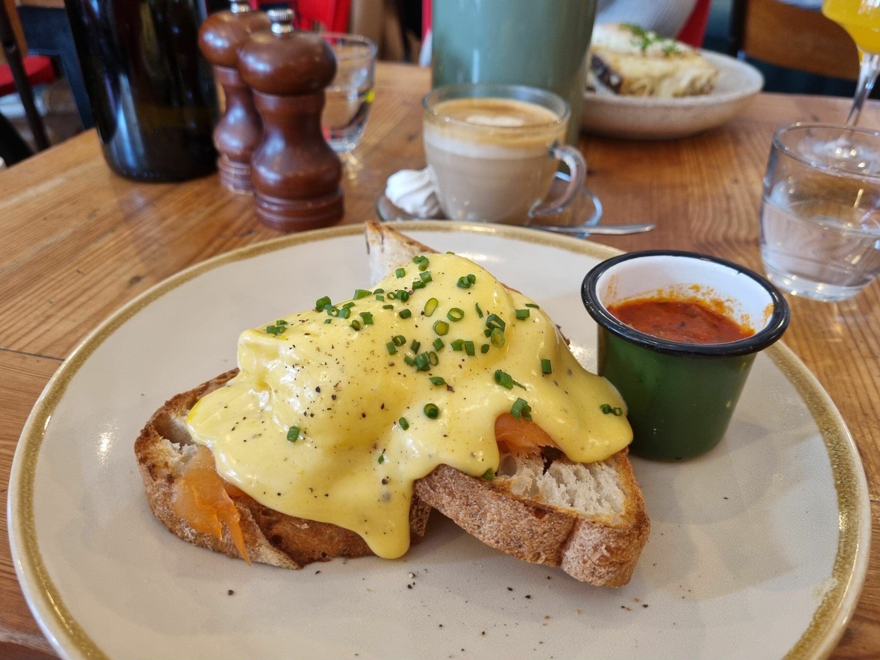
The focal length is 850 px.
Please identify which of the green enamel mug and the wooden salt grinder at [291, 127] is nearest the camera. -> green enamel mug
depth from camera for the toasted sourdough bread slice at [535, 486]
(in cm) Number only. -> 27.7
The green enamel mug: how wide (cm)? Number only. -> 6.3
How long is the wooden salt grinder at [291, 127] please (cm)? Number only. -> 10.6
